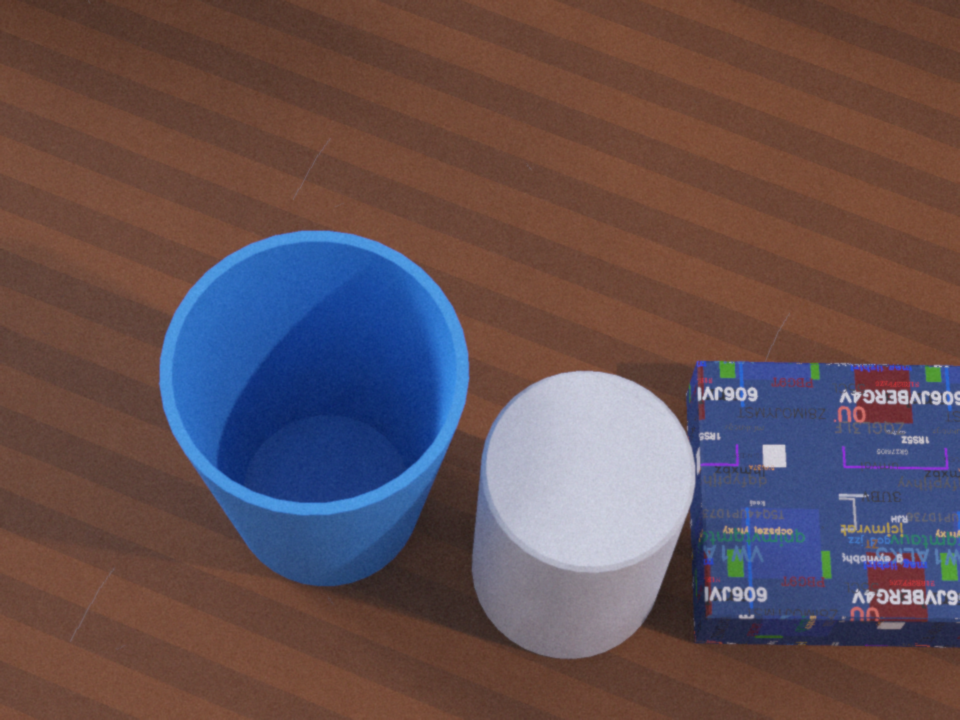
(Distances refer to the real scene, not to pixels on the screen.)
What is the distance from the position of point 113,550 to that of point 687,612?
0.165 meters

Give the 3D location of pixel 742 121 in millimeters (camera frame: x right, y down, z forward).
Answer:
(83, -75, 681)

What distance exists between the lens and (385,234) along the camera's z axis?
0.661m

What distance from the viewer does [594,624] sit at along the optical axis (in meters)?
0.580

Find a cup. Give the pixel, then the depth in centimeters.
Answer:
(316,398), 62.4 centimeters

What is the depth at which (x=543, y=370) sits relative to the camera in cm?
64.5

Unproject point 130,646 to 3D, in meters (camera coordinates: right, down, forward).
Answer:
(-0.098, 0.081, 0.608)

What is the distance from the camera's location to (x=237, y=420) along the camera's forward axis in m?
0.604

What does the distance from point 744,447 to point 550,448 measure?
0.275 feet

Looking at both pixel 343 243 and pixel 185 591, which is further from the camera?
pixel 185 591

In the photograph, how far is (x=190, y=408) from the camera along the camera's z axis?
55.7 centimetres

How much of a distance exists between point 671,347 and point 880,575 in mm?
99

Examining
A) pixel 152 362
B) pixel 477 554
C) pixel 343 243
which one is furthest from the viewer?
pixel 152 362

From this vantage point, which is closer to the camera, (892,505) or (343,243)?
(343,243)

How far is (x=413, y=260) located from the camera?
0.658 metres

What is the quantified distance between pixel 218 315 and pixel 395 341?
5.1 centimetres

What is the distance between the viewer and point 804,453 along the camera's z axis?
609mm

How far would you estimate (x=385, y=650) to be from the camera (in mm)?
610
